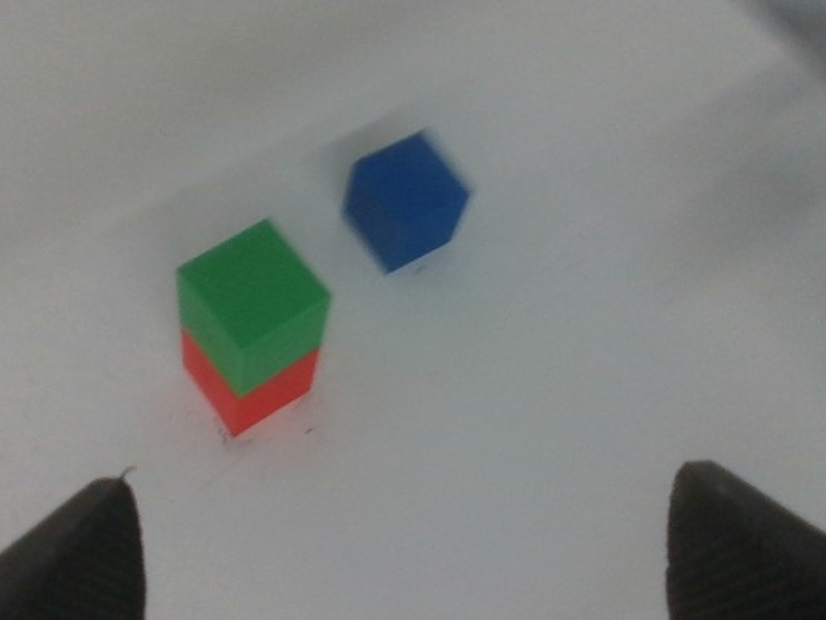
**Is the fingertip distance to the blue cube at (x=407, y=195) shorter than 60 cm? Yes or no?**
yes

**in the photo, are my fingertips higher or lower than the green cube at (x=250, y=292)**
lower

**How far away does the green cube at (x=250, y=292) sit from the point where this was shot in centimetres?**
37.1

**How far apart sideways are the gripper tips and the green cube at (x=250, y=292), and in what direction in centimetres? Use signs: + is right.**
-5.8

